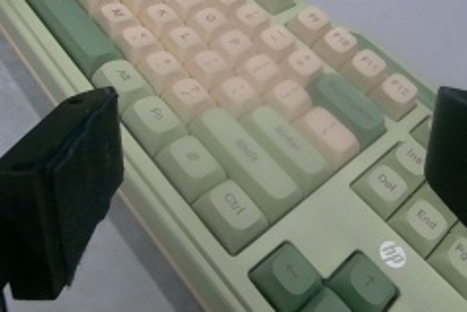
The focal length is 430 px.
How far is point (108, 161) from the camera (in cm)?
9.0
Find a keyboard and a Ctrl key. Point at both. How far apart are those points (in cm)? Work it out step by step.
Keyboard: at (291, 212), depth ≈ 15.9 cm
Ctrl key: at (230, 214), depth ≈ 14.6 cm
Offset in the image plane ≈ 2.2 cm
Depth offset = 15.9 - 14.6 = 1.3 cm
Distance = √(offset in the image plane² + depth offset²) = √(2.2² + 1.3²) = 2.6 cm
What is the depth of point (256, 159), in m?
0.162
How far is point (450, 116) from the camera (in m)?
0.091
